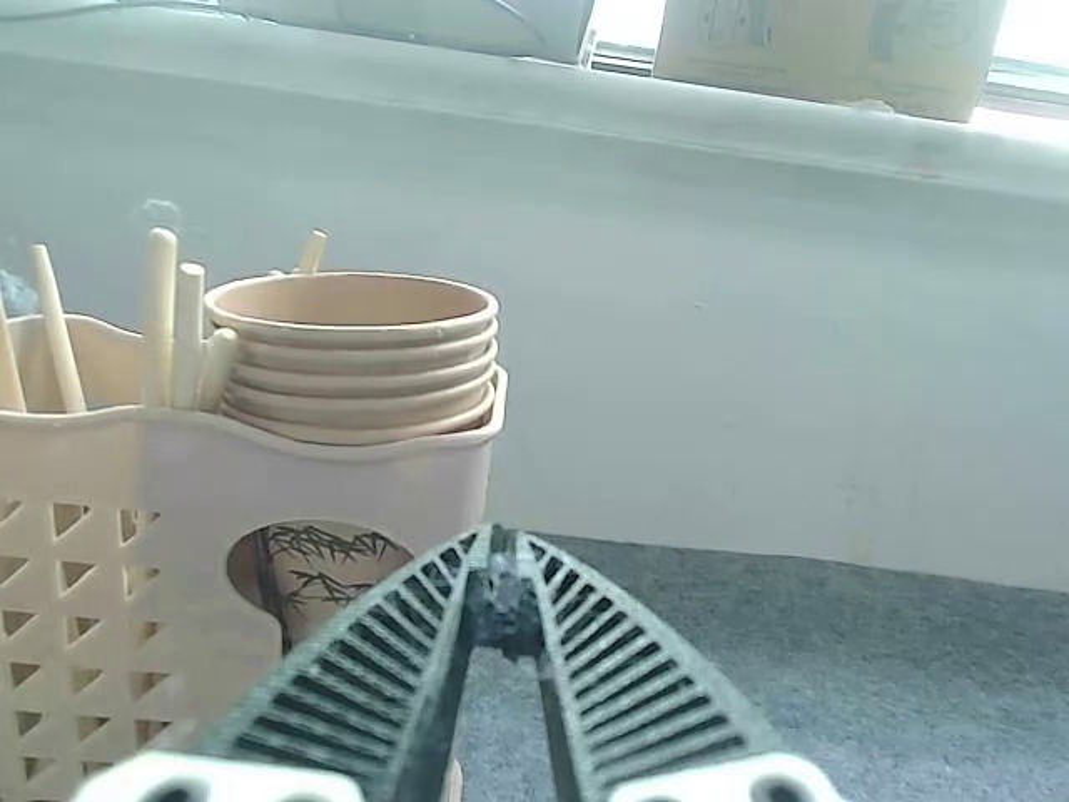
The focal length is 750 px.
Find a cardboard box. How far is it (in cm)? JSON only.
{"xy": [819, 42], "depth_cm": 40.6}
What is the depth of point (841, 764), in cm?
31.4
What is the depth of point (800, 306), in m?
0.440
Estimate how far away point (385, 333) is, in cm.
16.7
